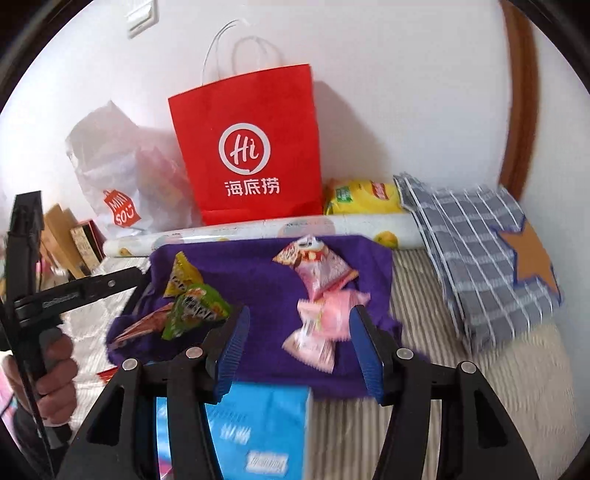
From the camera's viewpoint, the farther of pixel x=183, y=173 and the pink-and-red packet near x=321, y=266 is pixel x=183, y=173.
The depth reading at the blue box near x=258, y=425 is five inches.
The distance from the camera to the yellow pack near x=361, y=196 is fifteen inches.
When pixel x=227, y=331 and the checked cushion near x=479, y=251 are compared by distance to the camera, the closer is pixel x=227, y=331.
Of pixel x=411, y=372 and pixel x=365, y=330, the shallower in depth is pixel x=411, y=372.
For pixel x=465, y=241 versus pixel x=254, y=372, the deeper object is pixel x=465, y=241.
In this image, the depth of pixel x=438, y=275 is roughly ten inches.
